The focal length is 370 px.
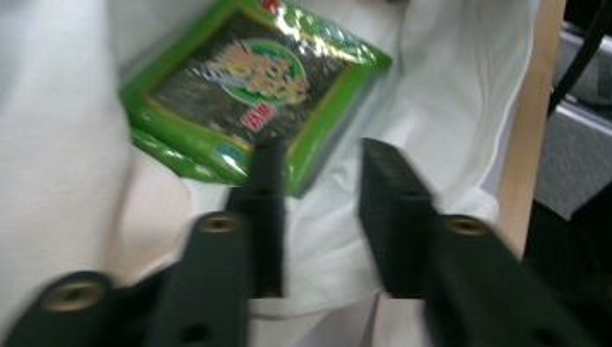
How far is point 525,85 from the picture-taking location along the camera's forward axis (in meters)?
0.296

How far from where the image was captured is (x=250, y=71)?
216 millimetres

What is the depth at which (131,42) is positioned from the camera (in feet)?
0.593

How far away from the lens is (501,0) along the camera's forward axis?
20.1 cm

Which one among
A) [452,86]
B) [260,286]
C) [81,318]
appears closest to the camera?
[81,318]

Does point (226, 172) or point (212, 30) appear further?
point (212, 30)

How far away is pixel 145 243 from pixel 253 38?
0.145 m

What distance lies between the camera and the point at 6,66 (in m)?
0.116

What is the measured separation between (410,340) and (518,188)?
0.466ft

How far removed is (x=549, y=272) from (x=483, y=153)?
215 mm

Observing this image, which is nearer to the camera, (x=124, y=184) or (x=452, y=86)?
(x=124, y=184)

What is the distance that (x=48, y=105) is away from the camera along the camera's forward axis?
0.390 feet

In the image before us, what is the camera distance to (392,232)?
0.284 feet

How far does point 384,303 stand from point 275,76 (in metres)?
0.137

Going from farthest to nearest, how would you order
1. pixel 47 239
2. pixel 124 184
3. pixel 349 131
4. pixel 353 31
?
pixel 353 31, pixel 349 131, pixel 124 184, pixel 47 239

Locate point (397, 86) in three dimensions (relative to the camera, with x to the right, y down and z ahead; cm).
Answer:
(5.8, -5.5, 24.0)

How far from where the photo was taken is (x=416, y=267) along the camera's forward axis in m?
0.086

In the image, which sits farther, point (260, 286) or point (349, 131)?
point (349, 131)

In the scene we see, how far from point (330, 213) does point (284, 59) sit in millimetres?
114

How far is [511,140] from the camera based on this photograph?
0.888 ft

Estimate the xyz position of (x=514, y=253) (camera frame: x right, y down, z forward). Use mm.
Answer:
(39, 15, 70)

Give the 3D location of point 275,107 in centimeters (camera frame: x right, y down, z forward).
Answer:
(-1.7, -3.6, 20.6)

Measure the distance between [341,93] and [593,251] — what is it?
298 mm
